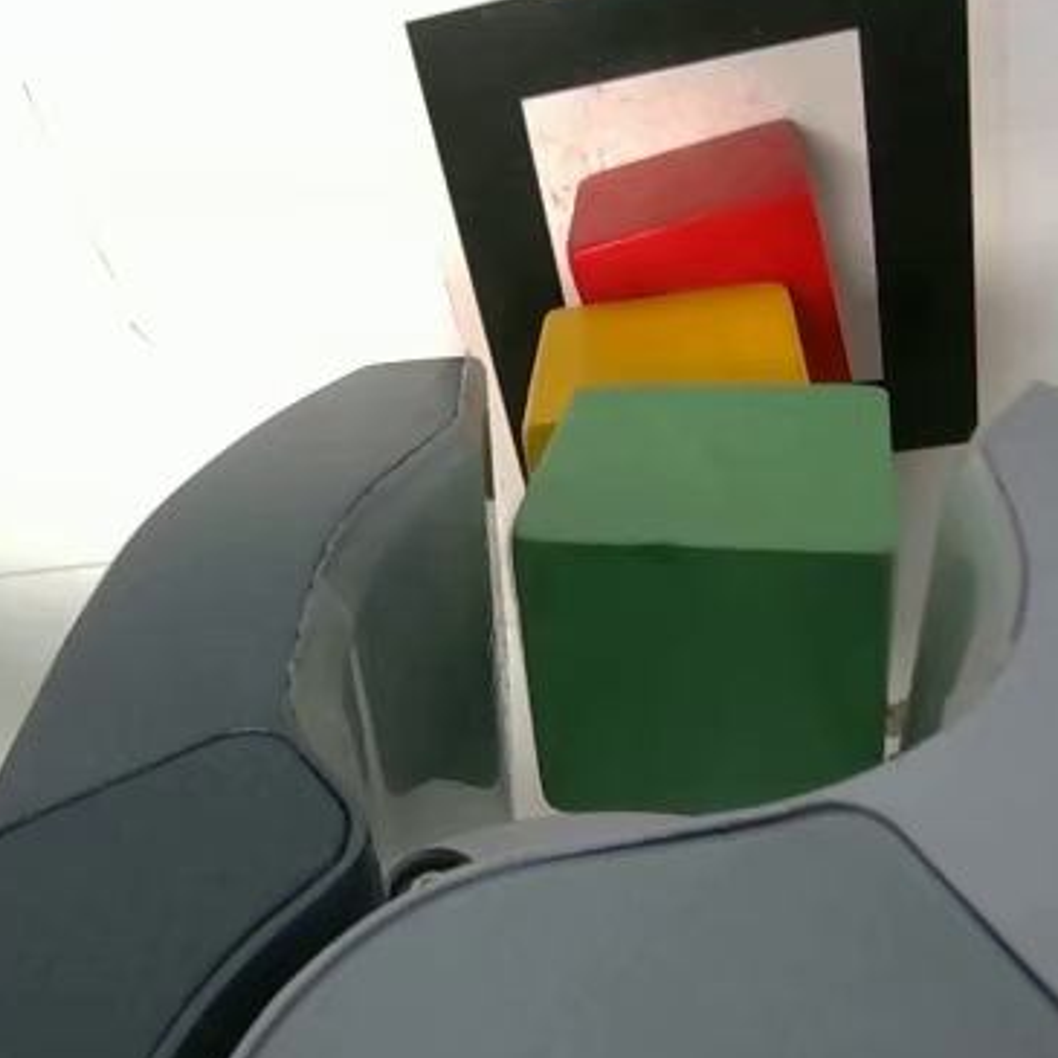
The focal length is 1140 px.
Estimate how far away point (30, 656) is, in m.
0.313
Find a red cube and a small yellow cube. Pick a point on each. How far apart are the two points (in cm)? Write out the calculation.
Red cube: at (717, 213), depth ≈ 18.1 cm
Small yellow cube: at (702, 334), depth ≈ 17.4 cm
Offset in the image plane ≈ 2.1 cm
Depth offset = 18.1 - 17.4 = 0.7 cm
Total distance = √(offset in the image plane² + depth offset²) = √(2.1² + 0.7²) = 2.2 cm
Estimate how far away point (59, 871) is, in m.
0.067
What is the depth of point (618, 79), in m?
0.209
